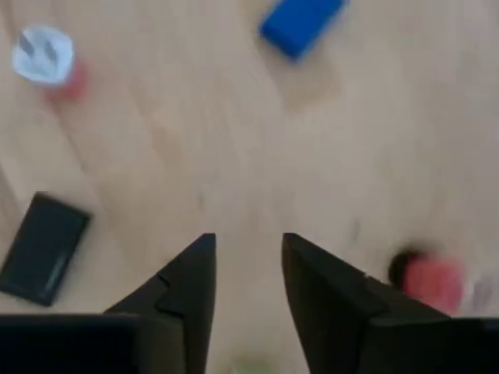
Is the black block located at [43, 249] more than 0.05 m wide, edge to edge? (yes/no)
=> No
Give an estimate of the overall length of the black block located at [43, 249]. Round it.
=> 0.06 m
